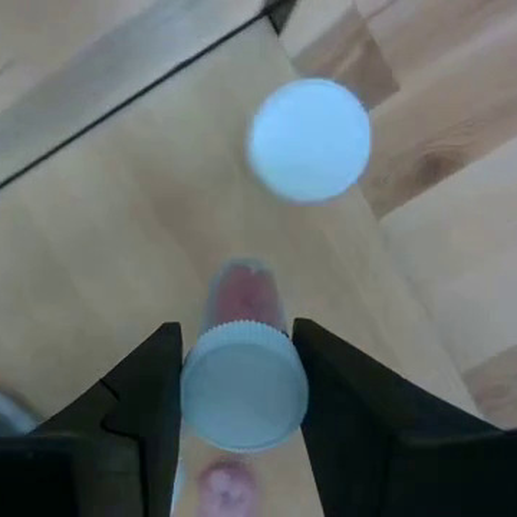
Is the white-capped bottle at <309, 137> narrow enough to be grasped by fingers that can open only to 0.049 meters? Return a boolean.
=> True
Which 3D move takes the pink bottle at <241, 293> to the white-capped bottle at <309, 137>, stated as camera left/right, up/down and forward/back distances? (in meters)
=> Right 0.013 meters, then up 0.035 meters, then back 0.019 meters.
